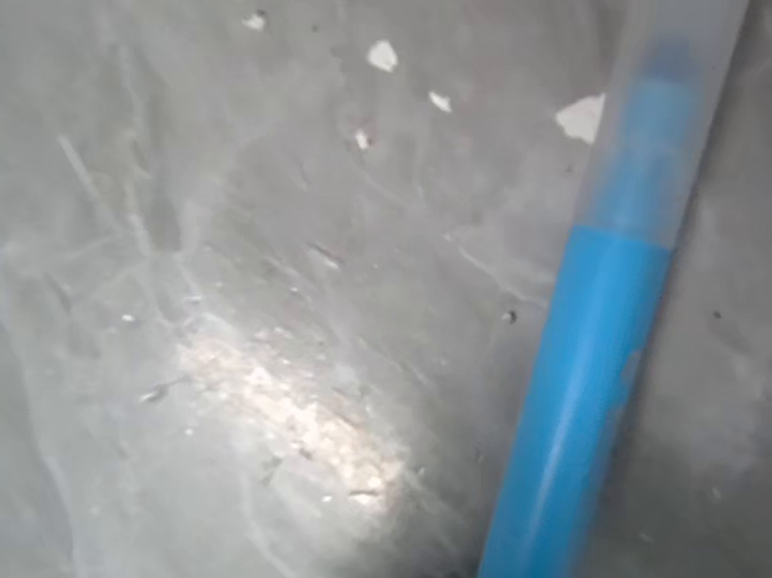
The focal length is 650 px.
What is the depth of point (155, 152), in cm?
11.0
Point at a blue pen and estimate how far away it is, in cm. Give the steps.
Pixel: (568, 409)
Edge pixels: (531, 378), (628, 405)
Span in pixels = sqrt((628 - 531)^2 + (405 - 378)^2) = 101 px
True span ≈ 1.5 cm
Distance from the camera = focal length * true span / span in pixels = 650 * 1.5 / 101 = 9.7 cm
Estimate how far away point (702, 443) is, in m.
0.104
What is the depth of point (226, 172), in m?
0.109
